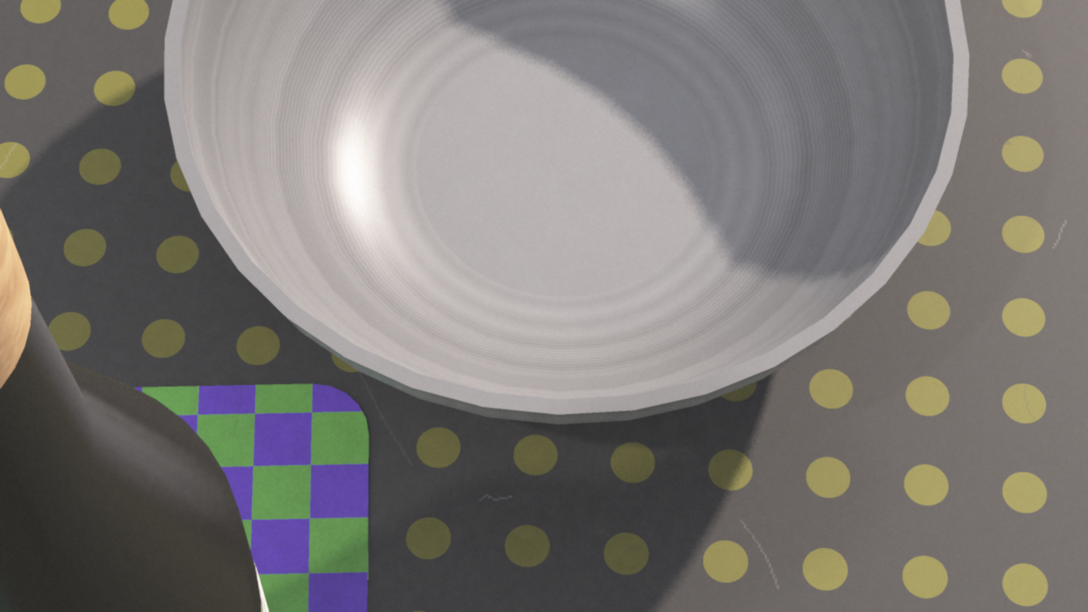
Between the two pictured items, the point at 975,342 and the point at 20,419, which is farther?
the point at 975,342

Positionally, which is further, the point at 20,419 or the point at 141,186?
the point at 141,186

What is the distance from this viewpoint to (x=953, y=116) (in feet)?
1.54

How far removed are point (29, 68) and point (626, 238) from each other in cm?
13.5

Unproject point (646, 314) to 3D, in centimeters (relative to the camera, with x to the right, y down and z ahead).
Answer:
(2.1, 0.2, 50.1)

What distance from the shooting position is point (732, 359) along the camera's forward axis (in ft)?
1.56

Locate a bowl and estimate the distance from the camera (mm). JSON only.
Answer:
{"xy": [566, 182], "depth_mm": 516}

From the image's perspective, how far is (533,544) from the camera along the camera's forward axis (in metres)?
0.48

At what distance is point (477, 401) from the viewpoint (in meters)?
0.44

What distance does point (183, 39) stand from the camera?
0.48 metres

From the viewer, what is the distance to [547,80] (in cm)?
52.7

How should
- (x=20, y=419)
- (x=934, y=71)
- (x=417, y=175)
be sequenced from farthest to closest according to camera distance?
(x=417, y=175), (x=934, y=71), (x=20, y=419)

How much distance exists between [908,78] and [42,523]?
253 mm

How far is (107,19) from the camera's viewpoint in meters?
0.54

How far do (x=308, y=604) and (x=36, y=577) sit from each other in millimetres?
184

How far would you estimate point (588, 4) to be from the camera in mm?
534

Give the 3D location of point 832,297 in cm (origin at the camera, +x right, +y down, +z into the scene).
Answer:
(5.5, -0.2, 47.4)

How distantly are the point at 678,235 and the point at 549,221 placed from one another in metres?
0.03
